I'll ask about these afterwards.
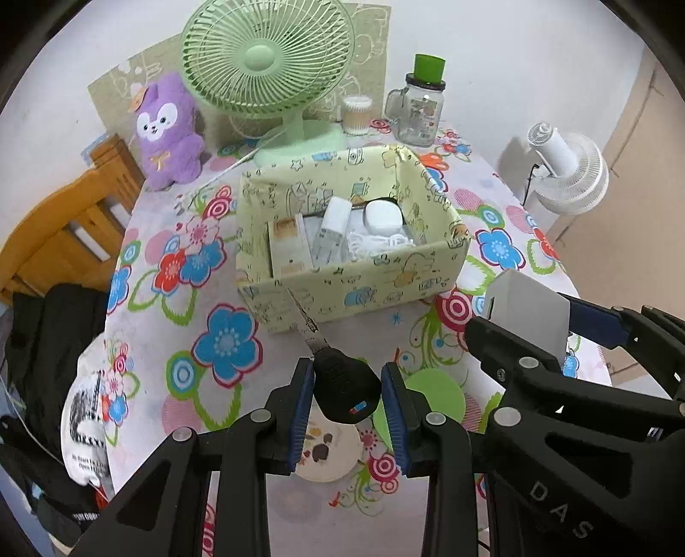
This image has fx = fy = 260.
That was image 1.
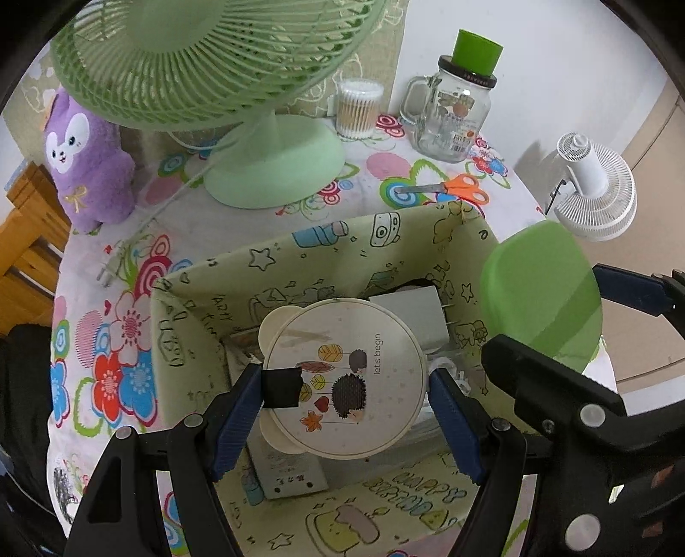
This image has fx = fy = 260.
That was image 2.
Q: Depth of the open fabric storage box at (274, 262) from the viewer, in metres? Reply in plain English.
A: Approximately 0.126 m.
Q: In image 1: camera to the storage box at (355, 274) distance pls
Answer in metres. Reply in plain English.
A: About 0.196 m.
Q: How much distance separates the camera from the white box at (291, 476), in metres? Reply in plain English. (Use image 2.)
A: That's 0.139 m.
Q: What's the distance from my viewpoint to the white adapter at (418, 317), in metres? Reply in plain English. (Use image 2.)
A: Looks like 0.158 m.
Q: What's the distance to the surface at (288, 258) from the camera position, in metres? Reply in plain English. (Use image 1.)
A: 0.276 m or so.
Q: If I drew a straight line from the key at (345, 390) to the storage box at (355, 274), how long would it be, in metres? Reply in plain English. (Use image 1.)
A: Close to 0.103 m.
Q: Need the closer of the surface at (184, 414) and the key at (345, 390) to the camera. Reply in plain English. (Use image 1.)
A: The key at (345, 390) sits closer.
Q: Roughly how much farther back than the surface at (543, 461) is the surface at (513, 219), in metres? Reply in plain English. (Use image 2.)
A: The surface at (513, 219) is 0.225 m farther back.
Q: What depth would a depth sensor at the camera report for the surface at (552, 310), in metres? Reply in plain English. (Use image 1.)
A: Around 0.100 m.
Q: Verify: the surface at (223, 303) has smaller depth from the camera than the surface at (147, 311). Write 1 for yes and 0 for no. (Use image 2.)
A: 1
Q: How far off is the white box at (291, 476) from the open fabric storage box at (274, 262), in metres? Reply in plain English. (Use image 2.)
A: Best guess: 0.133 m.
